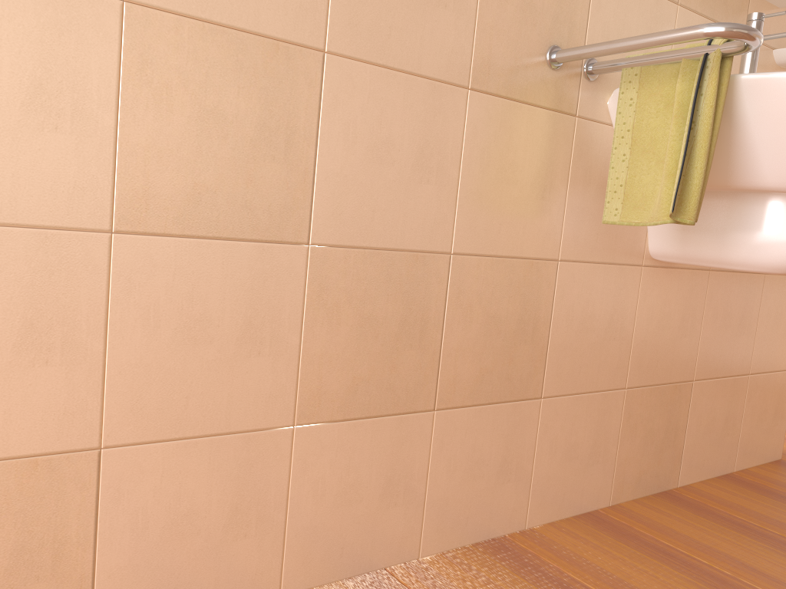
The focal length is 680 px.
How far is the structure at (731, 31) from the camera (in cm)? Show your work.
Endpoints: (550, 65), (762, 34)
Physical size ≈ 34.5 cm
Size in the image = √((762 - 550)² + (65 - 34)²) = 214 px
Distance = focal length · physical size / size in the image = 680 · 34.5 / 214 = 109.6 cm
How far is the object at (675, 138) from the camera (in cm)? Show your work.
Endpoints: (677, 62), (650, 226)
Physical size ≈ 27.8 cm
Size in the image = √((677 - 650)² + (226 - 62)²) = 166 px
Distance = focal length · physical size / size in the image = 680 · 27.8 / 166 = 113.9 cm
